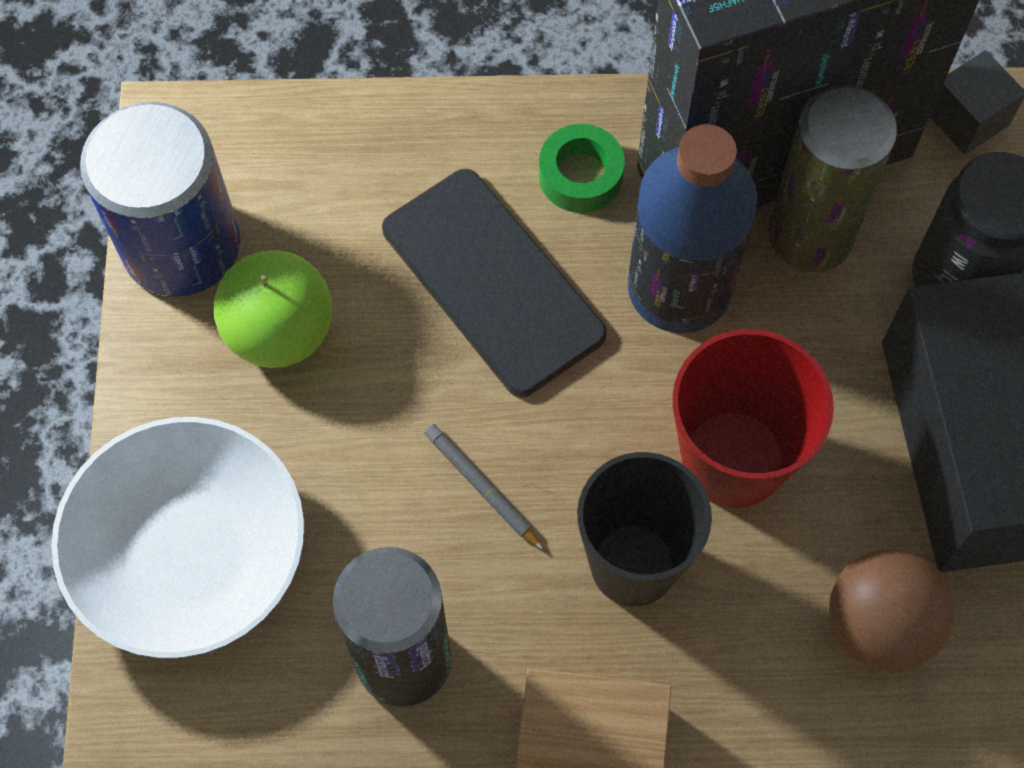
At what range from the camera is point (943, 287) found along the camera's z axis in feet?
3.079

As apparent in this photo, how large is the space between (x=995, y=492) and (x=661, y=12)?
31.2cm

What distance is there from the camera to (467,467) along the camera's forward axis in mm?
971

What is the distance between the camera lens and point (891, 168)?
105.6 centimetres

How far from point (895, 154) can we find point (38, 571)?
1.210 m

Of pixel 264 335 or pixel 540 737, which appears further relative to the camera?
pixel 264 335

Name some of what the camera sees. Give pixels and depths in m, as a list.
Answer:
- pen (481, 484): 0.967 m
- jar (976, 224): 0.921 m

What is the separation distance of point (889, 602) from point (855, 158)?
0.238 m

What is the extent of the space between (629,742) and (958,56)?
4.992ft

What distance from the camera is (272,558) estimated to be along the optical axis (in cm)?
94.6

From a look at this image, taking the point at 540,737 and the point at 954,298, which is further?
the point at 954,298

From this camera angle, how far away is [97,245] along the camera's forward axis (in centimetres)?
206.3

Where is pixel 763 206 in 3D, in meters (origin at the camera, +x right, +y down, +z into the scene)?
(0.157, -0.111, 1.046)

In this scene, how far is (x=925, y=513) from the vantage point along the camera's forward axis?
3.162ft

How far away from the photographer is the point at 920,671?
93.3 cm

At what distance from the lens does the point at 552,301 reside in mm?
1012

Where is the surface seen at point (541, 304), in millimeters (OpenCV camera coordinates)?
(18, -48, 1012)
